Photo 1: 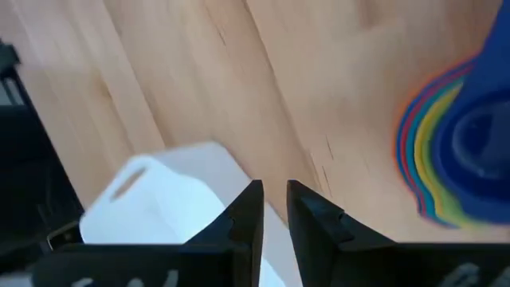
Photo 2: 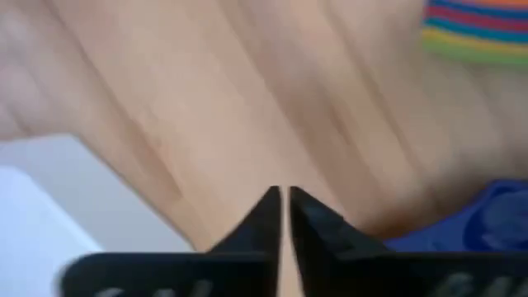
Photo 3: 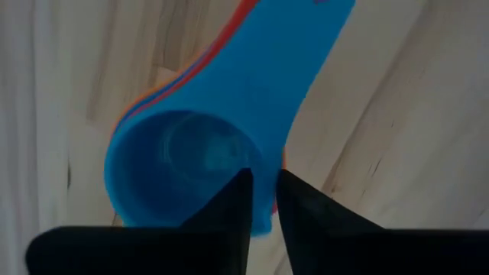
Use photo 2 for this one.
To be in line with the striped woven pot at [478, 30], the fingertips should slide eight centimetres to the right.
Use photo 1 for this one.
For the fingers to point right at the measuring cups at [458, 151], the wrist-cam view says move up.
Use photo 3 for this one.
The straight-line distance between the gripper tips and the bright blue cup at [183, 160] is six centimetres.
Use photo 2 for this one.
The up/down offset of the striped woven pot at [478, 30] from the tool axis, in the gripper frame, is six centimetres up.
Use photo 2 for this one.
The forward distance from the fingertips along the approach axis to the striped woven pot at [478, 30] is three centimetres.
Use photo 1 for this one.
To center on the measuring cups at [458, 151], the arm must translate right.
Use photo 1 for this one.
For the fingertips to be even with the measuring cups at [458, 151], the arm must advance one centimetre.
